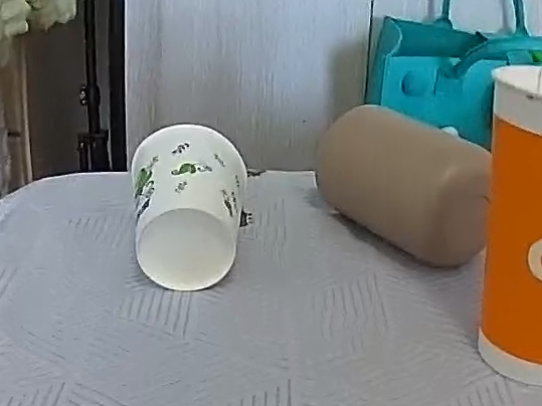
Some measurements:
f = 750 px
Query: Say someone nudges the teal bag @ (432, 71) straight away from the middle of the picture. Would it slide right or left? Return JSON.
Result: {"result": "right"}
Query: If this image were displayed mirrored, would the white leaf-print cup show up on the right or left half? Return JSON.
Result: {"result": "right"}
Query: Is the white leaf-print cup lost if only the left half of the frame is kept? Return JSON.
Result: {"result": "no"}
